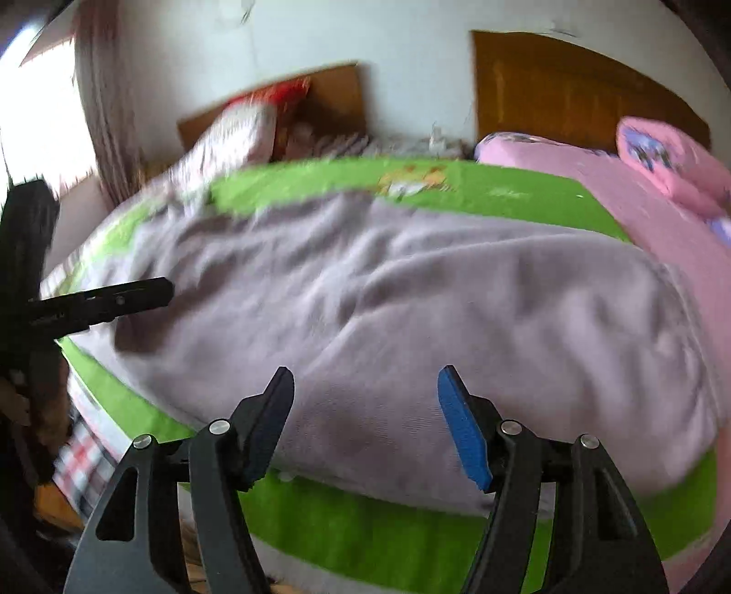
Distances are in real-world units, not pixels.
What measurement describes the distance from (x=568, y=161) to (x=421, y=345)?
1067mm

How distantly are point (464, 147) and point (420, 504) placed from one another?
152.7cm

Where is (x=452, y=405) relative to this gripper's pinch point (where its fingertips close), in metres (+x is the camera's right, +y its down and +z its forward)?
(0.031, 0.001, -0.032)

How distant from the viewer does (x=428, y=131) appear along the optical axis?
4.409ft

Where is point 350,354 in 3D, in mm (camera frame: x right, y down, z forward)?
(-10, 31, 171)

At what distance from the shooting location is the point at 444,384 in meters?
0.108

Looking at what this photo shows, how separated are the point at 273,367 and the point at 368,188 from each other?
0.985 ft

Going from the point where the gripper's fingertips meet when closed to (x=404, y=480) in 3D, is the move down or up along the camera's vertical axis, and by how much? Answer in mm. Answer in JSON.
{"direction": "down", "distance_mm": 50}

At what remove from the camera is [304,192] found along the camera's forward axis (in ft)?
1.339

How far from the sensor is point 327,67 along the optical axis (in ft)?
3.770

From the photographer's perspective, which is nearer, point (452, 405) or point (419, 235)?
point (452, 405)

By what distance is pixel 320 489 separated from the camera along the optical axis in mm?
130

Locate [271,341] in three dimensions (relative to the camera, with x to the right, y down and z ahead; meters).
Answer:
(-0.072, 0.028, 0.202)

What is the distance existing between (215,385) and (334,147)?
137.5 cm

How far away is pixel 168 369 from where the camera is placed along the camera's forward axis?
0.189 meters

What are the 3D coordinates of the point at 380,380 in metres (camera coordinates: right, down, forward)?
(0.008, 0.043, 0.156)

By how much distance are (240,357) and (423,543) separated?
0.176 m

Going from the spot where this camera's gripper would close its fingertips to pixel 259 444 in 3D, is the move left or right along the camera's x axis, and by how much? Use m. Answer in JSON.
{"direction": "left", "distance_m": 0.034}

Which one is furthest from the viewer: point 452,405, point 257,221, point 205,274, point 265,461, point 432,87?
point 432,87

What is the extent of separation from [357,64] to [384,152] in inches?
24.81

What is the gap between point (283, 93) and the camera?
1172 millimetres

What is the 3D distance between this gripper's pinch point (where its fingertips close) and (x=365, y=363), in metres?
0.036

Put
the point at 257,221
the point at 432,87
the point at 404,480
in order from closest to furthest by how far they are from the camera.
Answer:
1. the point at 404,480
2. the point at 257,221
3. the point at 432,87

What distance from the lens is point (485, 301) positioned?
18.6 centimetres

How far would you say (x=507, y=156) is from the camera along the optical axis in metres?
0.791

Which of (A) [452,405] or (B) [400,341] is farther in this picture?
(B) [400,341]

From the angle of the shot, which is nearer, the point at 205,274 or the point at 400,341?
the point at 400,341
